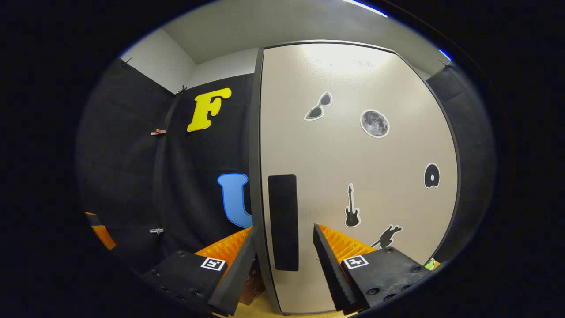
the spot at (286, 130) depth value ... 18.6 cm.
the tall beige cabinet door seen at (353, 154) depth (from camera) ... 16.4 cm.
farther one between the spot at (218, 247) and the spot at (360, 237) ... The spot at (360, 237).
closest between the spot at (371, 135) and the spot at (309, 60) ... The spot at (371, 135).
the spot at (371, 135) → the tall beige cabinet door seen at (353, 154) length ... 4.2 cm.
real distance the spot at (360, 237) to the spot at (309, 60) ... 35.0 cm.
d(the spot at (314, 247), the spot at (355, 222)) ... 6.5 cm.
